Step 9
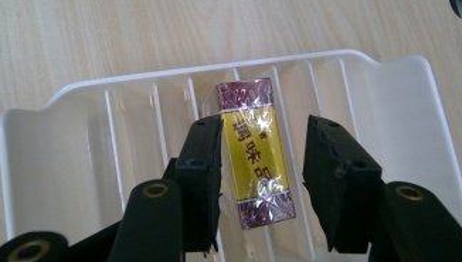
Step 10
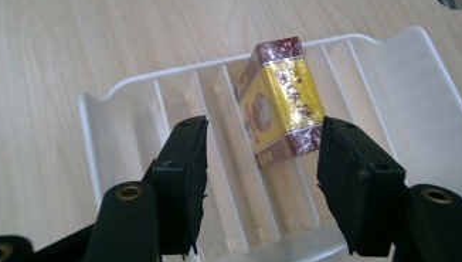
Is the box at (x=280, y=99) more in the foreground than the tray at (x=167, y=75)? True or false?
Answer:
True
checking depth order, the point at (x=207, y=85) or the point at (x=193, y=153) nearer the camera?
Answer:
point at (x=193, y=153)
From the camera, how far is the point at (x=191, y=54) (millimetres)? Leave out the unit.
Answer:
282
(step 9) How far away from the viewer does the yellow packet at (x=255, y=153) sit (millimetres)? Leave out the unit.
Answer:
124
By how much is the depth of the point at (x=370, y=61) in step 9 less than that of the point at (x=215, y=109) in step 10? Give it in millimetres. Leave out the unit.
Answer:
46
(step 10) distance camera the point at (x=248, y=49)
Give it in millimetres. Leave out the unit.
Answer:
293
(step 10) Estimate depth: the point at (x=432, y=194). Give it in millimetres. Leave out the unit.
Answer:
68
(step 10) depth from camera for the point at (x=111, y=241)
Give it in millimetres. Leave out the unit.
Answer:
55
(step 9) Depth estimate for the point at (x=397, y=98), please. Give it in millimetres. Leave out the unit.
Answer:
210
